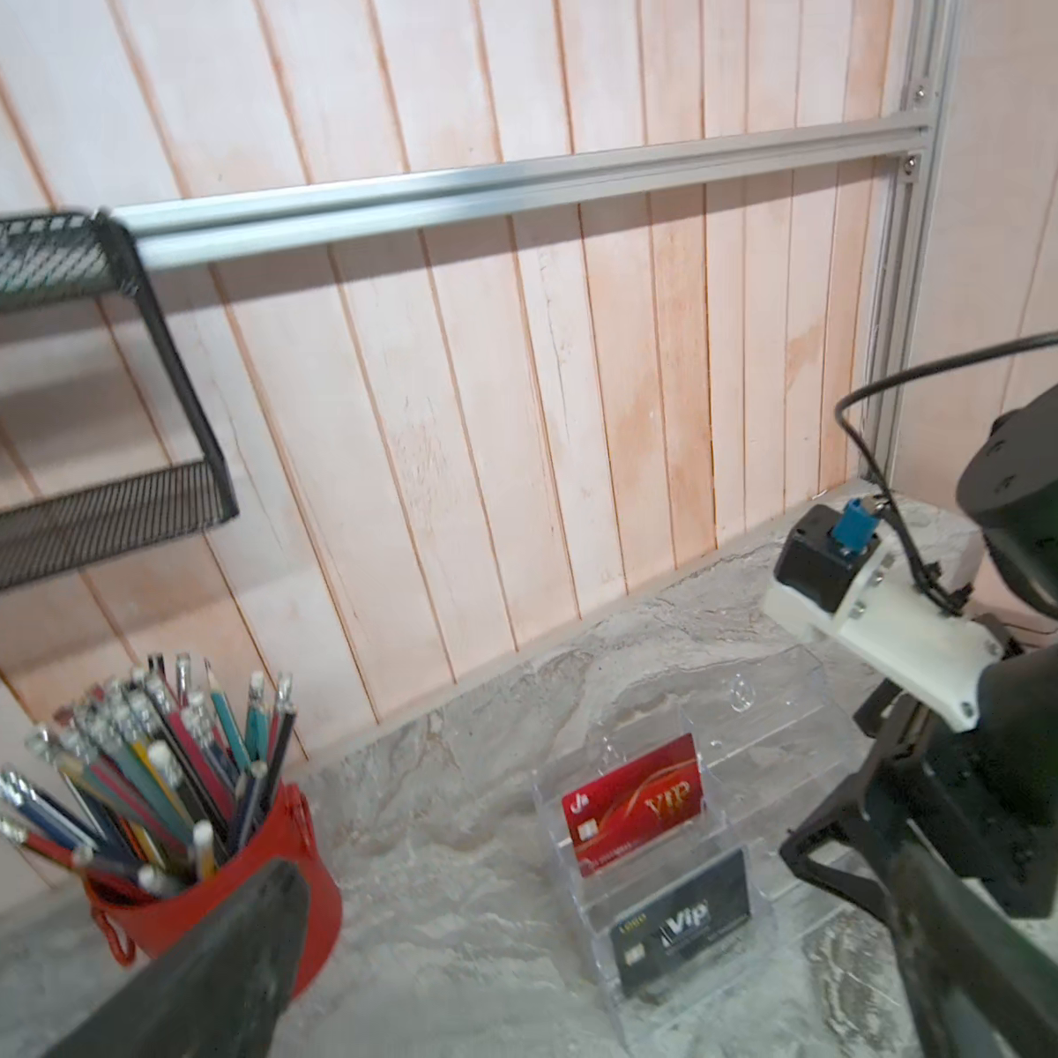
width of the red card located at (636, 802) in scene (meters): 0.046
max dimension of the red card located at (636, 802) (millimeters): 82
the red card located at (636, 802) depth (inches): 13.5
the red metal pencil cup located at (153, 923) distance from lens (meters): 0.284
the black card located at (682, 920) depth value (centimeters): 32.4
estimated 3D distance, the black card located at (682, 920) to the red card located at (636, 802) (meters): 0.061
